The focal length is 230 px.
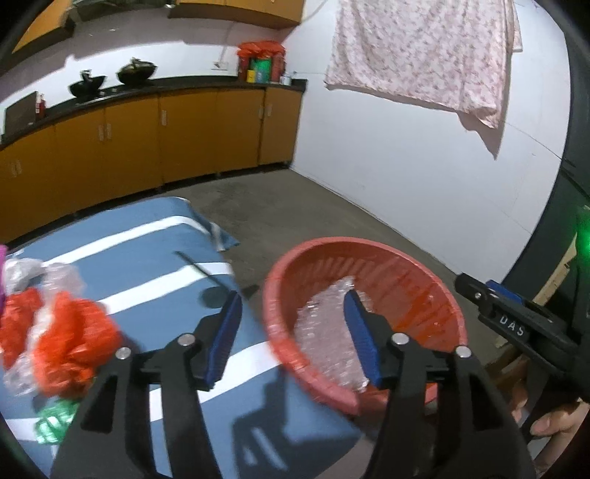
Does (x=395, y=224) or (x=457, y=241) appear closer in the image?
(x=457, y=241)

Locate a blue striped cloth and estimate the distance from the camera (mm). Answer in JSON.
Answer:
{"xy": [148, 258], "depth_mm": 259}

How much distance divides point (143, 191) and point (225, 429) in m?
1.724

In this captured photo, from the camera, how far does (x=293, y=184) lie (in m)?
1.785

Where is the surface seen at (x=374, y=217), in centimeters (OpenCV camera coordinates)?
(56.3, -16.2, 150.9)

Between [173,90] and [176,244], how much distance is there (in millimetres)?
1363

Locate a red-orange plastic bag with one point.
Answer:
(70,335)

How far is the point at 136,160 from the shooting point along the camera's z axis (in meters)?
1.155

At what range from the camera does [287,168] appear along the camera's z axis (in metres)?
2.074

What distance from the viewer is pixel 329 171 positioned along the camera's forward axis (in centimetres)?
171.2

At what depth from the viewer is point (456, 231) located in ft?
3.460

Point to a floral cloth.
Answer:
(424, 48)

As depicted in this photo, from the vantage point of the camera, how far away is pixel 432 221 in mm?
1166

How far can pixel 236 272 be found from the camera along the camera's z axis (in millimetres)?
950

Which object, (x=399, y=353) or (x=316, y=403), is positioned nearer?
(x=399, y=353)

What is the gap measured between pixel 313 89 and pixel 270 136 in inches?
21.47

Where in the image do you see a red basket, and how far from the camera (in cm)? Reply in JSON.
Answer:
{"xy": [369, 243], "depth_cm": 36.1}

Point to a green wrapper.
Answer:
(52,424)

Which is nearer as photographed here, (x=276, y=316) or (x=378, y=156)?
(x=276, y=316)

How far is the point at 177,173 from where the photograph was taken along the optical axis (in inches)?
55.56

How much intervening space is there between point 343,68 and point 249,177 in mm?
1146

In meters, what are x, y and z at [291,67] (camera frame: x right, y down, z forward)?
(-0.021, -1.577, 1.628)
